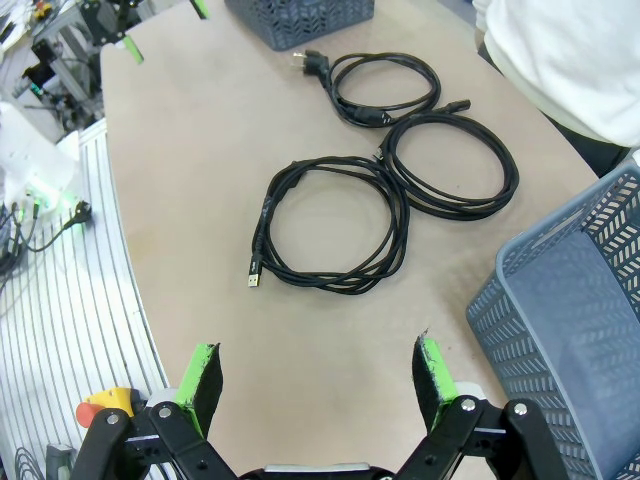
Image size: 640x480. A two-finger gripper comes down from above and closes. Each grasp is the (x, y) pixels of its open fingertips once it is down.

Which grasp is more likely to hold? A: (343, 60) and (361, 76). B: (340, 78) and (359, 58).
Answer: A

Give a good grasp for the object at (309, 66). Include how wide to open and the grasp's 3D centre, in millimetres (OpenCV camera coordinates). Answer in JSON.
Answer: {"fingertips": [[319, 91], [347, 90]], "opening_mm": 39, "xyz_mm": [18, -220, 474]}

